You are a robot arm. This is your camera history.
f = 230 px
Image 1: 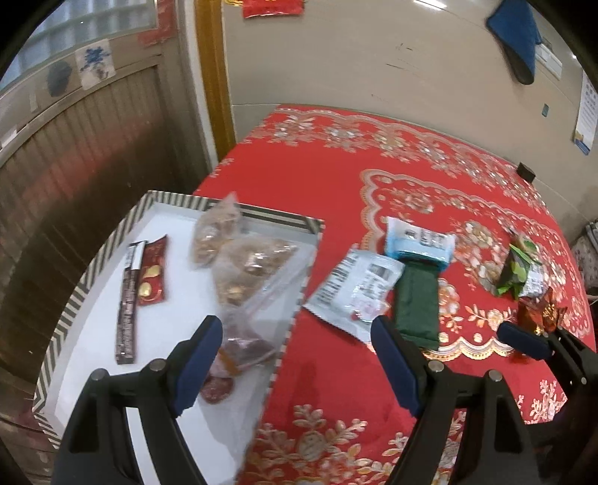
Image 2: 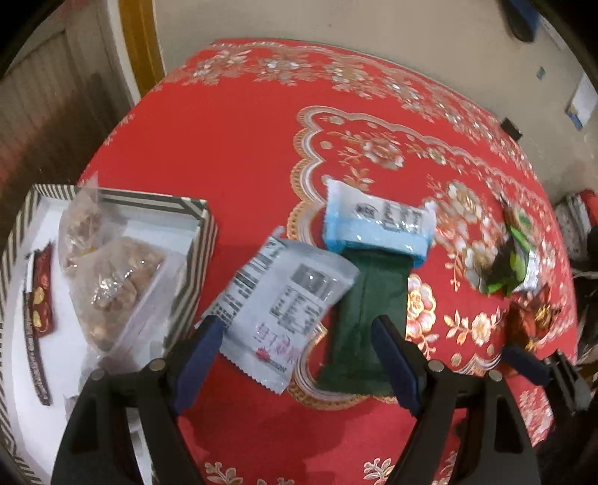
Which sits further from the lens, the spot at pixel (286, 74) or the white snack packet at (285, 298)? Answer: The farther one is the spot at pixel (286, 74).
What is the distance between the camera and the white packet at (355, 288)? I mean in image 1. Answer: The white packet at (355, 288) sits about 188 millimeters away.
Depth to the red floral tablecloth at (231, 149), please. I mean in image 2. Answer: Somewhere near 178 millimeters.
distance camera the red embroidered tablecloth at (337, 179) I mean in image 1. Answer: The red embroidered tablecloth at (337, 179) sits about 310 millimeters away.
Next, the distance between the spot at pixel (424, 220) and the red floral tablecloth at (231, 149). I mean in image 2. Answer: The distance is about 165 millimeters.
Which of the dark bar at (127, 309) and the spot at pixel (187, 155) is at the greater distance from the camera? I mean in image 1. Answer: The farther one is the spot at pixel (187, 155).
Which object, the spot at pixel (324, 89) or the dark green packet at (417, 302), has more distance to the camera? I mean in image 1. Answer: Probably the spot at pixel (324, 89).
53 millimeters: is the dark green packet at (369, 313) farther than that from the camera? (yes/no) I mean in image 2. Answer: yes
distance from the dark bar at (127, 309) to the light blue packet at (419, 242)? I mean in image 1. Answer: I get 298 millimeters.
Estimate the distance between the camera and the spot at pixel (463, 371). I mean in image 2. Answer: Close to 130 millimeters.
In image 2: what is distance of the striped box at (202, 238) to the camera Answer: Roughly 113 millimeters.
